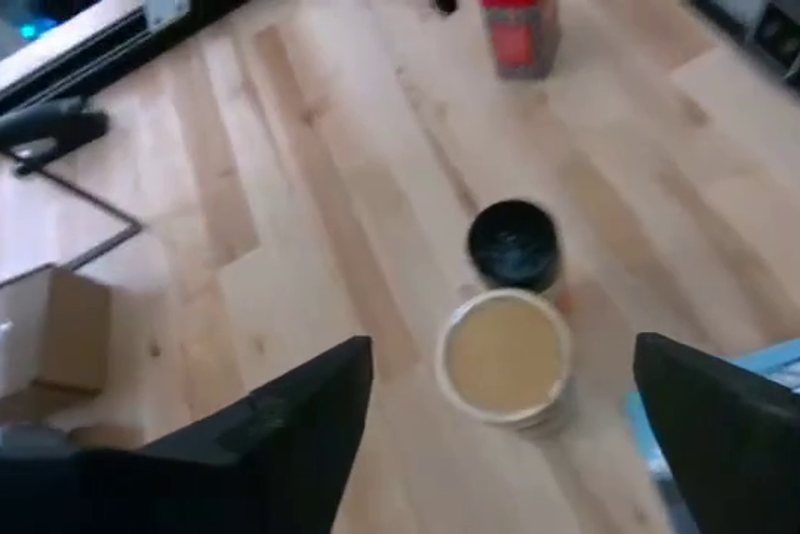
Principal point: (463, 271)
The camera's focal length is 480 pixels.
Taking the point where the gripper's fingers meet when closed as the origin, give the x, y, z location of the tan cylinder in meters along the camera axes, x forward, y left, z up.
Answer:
(0.095, -0.007, -0.017)
